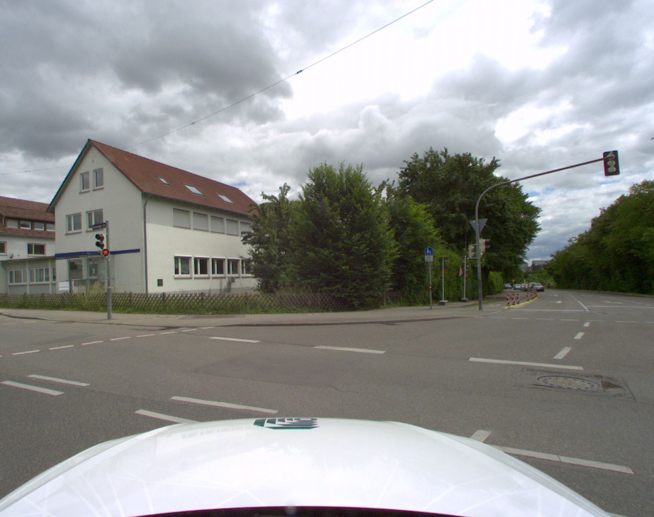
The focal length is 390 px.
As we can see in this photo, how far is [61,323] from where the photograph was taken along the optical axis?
42.9ft

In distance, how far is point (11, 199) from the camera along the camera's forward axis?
39708 millimetres

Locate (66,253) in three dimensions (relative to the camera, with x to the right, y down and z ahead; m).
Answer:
(-16.43, -0.35, 22.58)

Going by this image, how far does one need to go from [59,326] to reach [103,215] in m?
14.4

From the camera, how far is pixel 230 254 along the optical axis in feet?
103

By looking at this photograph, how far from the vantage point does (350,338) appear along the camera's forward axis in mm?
9397

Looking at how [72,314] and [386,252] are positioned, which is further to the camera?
[386,252]

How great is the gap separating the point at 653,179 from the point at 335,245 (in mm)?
47299

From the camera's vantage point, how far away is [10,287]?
34.9m

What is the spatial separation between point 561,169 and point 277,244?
52.4 feet

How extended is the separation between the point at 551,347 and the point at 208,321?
9.60m

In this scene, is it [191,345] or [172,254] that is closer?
[191,345]

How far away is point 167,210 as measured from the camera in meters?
25.0

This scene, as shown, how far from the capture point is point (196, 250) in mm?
27436

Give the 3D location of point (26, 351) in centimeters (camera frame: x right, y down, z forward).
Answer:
(-663, 202, 773)

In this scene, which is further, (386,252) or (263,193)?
(263,193)

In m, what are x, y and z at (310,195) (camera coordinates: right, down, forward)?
(-0.96, -3.13, 19.69)

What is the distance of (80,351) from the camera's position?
25.7ft

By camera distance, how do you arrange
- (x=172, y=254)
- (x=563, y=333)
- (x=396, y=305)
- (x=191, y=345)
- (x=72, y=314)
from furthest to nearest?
(x=172, y=254) → (x=396, y=305) → (x=72, y=314) → (x=563, y=333) → (x=191, y=345)

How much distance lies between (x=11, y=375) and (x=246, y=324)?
21.8ft

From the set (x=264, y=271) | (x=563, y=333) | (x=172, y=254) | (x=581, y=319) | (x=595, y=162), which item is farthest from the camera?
(x=264, y=271)

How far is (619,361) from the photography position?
23.1ft

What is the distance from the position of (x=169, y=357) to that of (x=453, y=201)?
34216 mm
